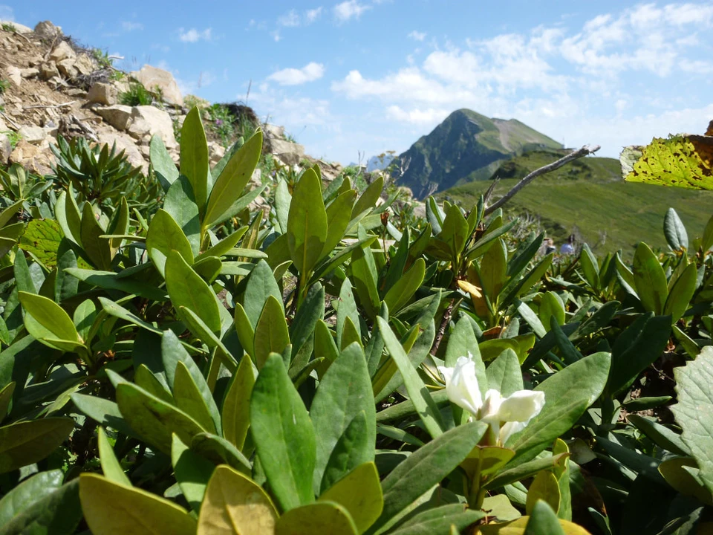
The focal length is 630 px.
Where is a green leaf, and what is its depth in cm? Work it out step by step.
Position in the image: (283, 435)
Endpoints: (268, 357), (296, 506)
Size in the image = √((296 − 268)² + (506 − 357)²) = 152 px
Real size ≈ 9.0 cm
Depth = focal length × real size / size in the image = 630 × 9.0 / 152 = 37.3 cm
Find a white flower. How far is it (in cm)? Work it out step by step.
Position in the image: (493, 400)
Endpoints: (438, 370), (529, 421)
Size in the image = √((529 − 438)² + (421 − 370)²) = 104 px
Real size ≈ 7.1 cm
Depth = focal length × real size / size in the image = 630 × 7.1 / 104 = 43.0 cm
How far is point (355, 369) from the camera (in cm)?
42.1
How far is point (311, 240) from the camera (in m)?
0.56
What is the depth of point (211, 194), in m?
0.58
